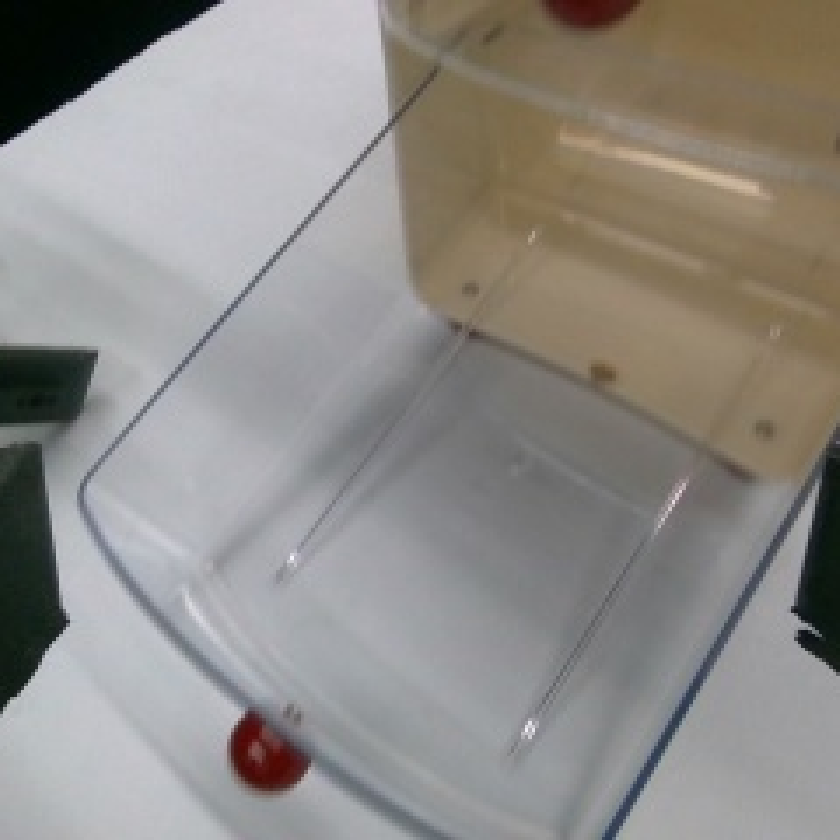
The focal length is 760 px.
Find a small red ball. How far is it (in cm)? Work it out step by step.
Location: (267, 761)
Edge pixels: (235, 732), (292, 784)
Size in the image = √((292 − 235)² + (784 − 732)²) = 77 px
Real size ≈ 1.5 cm
Depth = focal length × real size ÷ size in the image = 760 × 1.5 ÷ 77 = 14.8 cm
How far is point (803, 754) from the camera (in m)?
0.170
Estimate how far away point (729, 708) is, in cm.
17.7
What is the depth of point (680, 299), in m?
0.228
